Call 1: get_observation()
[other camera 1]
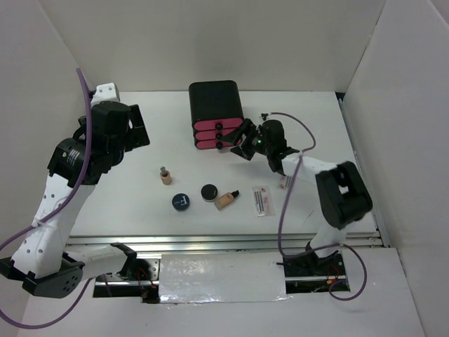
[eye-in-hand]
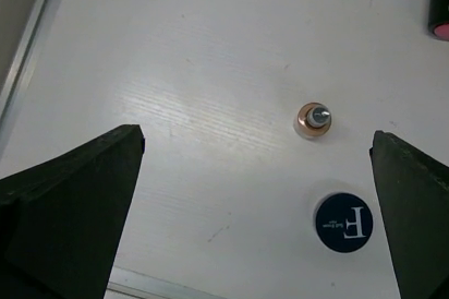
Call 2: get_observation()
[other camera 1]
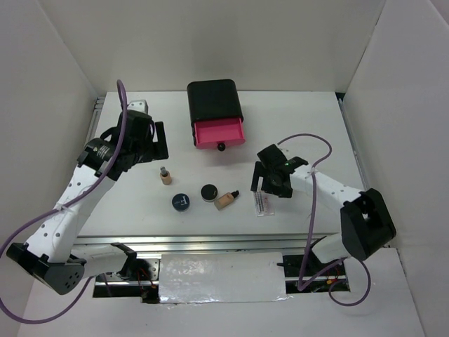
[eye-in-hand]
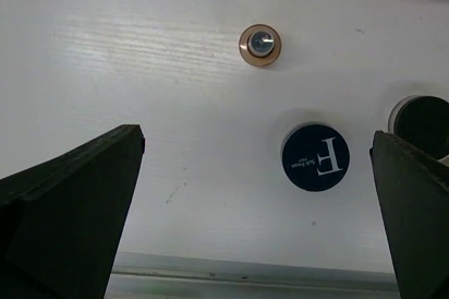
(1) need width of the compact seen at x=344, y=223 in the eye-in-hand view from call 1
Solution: about 6.2 cm
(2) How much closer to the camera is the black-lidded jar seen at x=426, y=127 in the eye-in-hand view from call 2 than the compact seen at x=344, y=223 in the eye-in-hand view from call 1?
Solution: 6.4 cm
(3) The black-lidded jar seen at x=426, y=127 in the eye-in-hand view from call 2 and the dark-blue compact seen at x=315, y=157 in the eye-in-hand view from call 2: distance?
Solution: about 10.8 cm
